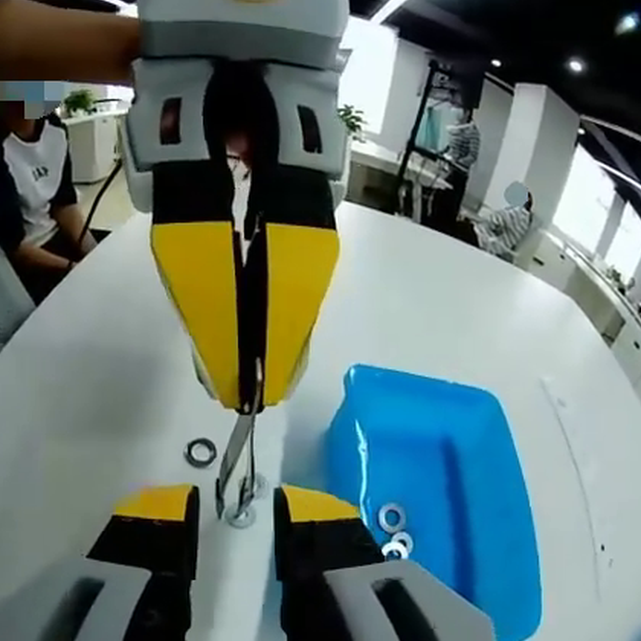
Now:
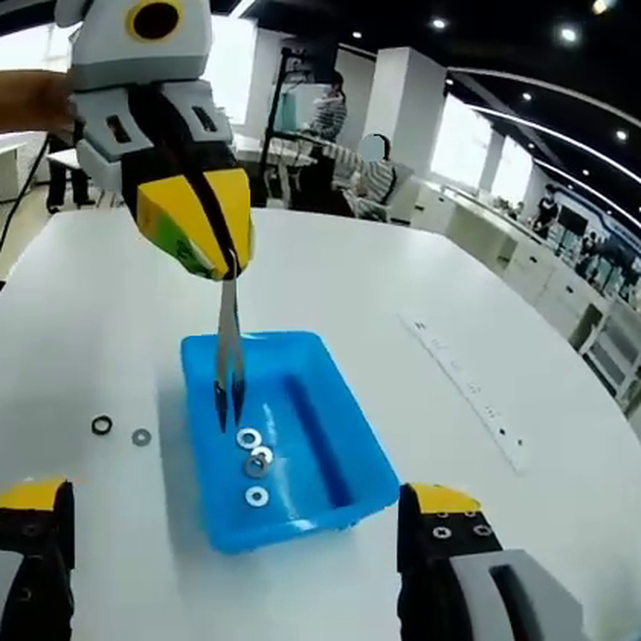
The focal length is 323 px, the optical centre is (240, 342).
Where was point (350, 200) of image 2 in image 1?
[480, 237]
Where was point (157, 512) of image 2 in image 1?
[249, 598]
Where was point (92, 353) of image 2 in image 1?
hidden
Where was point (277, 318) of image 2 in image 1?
[433, 357]
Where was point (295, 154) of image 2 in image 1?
[432, 175]
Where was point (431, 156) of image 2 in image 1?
[555, 207]
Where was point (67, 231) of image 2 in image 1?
hidden
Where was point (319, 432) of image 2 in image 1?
[466, 524]
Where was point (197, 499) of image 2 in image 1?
hidden
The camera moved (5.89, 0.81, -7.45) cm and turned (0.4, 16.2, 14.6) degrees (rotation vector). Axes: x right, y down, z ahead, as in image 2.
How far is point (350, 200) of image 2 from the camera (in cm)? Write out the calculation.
Same point in image 1: (480, 237)
Lens distortion: too large to triangulate
Depth ≈ 203.5 cm
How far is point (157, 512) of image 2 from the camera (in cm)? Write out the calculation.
Same point in image 1: (249, 598)
Lens distortion: too large to triangulate
Depth ≈ 19.5 cm
